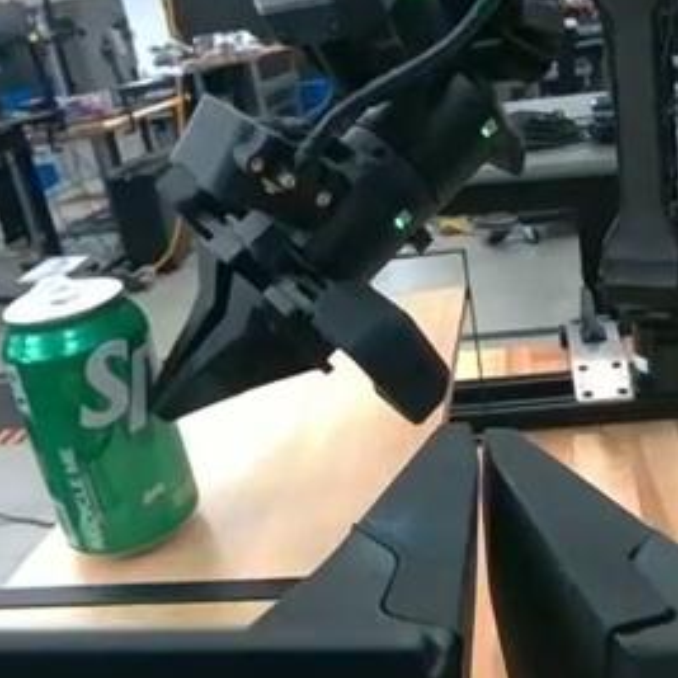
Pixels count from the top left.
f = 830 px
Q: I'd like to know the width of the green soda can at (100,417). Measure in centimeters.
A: 5.2 centimeters
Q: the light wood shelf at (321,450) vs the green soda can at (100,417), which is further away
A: the light wood shelf
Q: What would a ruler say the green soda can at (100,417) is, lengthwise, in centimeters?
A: 12.9 centimeters
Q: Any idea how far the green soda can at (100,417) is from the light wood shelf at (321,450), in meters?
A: 0.132 meters
